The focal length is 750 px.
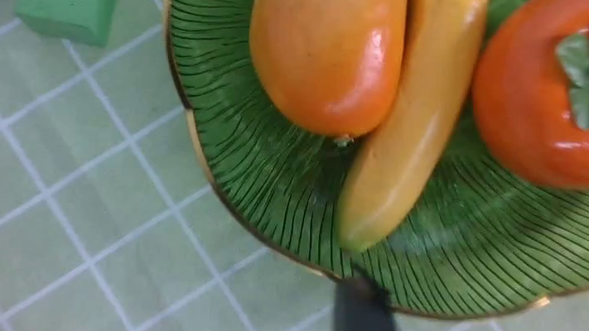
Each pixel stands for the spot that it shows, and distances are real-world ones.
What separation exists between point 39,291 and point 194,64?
0.134 meters

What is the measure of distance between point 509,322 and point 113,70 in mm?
223

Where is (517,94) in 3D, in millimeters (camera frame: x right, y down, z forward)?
(84, -27, 292)

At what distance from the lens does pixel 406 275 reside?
324 mm

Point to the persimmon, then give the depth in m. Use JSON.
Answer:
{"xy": [561, 110], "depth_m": 0.284}

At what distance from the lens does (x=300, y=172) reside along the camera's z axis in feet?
1.083

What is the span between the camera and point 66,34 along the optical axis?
1.138ft

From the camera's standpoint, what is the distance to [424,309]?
1.044ft

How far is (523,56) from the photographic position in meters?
0.292

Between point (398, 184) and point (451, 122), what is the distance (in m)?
0.032

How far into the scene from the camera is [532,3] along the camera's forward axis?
0.300 metres

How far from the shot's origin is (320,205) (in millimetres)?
328

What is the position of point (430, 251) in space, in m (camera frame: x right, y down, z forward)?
(0.058, 0.037, 0.331)

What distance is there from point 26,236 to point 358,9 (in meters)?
0.192

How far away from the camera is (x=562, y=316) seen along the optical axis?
0.367m
